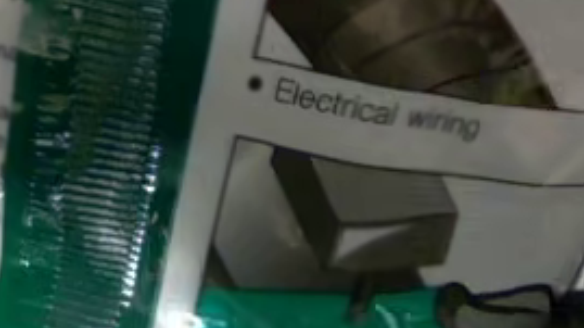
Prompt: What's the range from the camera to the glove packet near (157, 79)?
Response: 3 inches

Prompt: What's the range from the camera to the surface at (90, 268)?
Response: 3 inches

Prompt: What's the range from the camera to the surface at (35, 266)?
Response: 3 inches

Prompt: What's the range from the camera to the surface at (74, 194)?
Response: 3 inches

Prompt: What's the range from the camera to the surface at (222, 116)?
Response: 3 inches

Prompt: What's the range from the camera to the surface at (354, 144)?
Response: 3 inches

